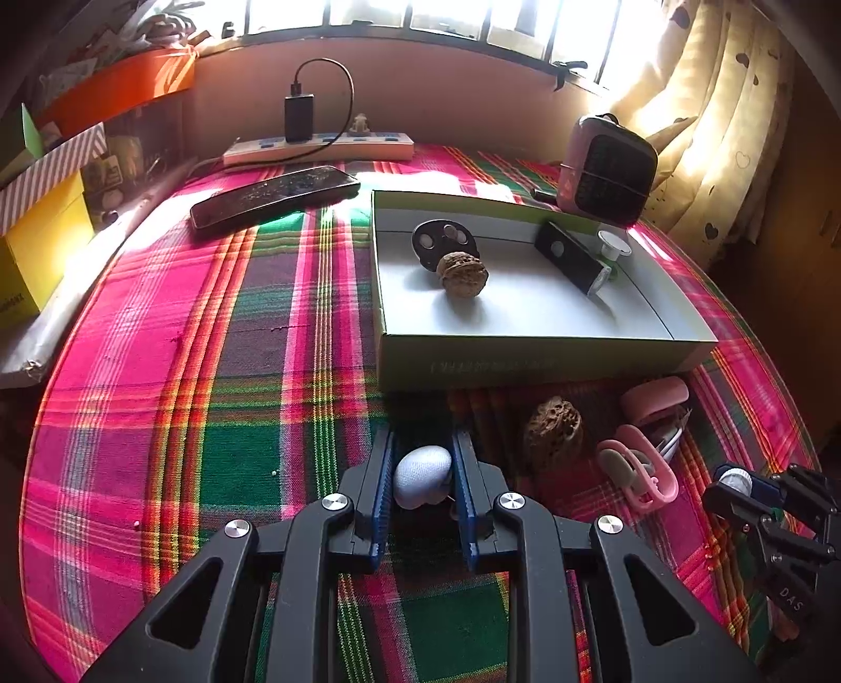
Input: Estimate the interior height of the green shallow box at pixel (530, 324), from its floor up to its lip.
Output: 3.6 centimeters
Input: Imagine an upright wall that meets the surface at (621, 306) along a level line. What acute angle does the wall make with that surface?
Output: 89°
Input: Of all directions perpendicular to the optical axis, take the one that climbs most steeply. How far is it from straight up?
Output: 47°
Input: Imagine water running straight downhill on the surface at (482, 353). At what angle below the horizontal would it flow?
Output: 88°
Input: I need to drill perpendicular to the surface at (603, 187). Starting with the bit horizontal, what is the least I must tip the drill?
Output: 4°
